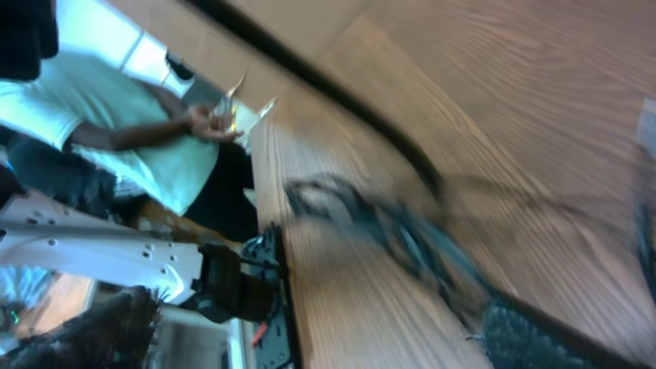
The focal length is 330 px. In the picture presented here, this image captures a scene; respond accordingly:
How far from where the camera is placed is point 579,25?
1.299 ft

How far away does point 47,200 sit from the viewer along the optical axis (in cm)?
33.0

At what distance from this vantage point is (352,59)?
72.3 centimetres

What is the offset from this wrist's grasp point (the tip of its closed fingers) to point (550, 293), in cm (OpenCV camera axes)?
(20.4, 6.5, 20.2)

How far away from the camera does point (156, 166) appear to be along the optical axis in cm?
104.0

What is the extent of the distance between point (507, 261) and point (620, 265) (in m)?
0.09

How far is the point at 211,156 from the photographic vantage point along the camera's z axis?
111.9 cm

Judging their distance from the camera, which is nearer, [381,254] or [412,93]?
[381,254]

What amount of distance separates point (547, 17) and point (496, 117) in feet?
0.50

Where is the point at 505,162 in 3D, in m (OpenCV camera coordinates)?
(0.209, -0.023, 0.382)

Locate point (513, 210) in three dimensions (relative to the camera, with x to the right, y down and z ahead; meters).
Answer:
(0.200, 0.030, 0.353)

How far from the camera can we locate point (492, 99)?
1.417 feet

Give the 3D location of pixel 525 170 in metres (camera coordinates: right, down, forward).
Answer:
(0.220, -0.013, 0.362)

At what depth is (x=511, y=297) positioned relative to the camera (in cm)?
31.7

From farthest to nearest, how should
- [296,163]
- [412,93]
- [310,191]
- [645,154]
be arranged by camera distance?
[296,163] > [310,191] > [412,93] > [645,154]

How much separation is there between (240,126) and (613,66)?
0.83 m

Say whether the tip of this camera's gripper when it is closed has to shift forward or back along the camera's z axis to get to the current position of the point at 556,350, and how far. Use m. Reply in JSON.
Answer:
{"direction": "back", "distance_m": 0.028}

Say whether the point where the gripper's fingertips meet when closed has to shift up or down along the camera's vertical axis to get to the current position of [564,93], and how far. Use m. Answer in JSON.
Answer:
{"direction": "up", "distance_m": 0.135}

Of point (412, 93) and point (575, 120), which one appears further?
point (412, 93)

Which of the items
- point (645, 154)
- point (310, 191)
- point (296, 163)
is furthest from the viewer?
point (296, 163)

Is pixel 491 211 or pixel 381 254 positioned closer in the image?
pixel 491 211

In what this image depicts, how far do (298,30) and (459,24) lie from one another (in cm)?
41.1

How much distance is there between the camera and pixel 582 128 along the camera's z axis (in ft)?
1.12

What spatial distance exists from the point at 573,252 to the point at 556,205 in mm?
49

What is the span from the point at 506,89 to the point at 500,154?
0.10 meters

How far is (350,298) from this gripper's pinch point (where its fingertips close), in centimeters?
37.0

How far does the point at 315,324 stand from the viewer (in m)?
0.46
